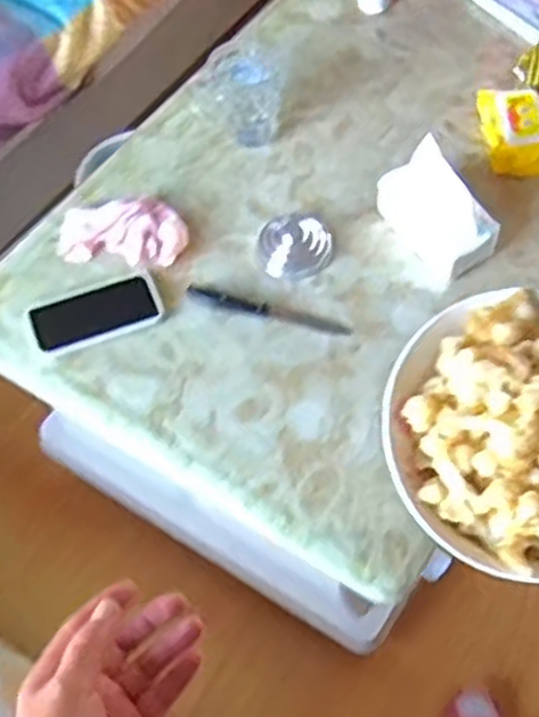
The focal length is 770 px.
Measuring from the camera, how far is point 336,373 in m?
0.977

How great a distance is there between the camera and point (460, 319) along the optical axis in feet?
1.610

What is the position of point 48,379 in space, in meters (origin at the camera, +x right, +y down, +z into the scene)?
(-0.268, 0.028, 1.005)

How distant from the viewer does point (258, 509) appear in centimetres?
91.1

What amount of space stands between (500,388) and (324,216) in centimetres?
68.5

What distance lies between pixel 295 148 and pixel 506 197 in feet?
1.051

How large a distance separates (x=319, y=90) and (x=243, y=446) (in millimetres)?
594

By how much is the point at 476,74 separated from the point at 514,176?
248 mm

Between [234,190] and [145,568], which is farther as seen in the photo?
[145,568]

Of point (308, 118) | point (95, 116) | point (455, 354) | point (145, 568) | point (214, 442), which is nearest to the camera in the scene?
point (455, 354)

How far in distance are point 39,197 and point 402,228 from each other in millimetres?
875

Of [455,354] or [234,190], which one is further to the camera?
[234,190]

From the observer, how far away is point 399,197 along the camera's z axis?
1.053 m

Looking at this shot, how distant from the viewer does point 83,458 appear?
128.5 centimetres

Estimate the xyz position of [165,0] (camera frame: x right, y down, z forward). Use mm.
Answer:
(-186, -669, 1543)

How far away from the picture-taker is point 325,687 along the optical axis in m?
1.176

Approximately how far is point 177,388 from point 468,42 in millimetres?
777

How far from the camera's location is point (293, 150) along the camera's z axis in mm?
1158

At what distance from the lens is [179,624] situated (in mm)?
464

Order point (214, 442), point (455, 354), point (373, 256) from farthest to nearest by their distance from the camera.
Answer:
1. point (373, 256)
2. point (214, 442)
3. point (455, 354)

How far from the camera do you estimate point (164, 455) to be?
0.958 m

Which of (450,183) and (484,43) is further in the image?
(484,43)

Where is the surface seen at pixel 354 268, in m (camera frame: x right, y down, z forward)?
(0.118, -0.122, 1.052)
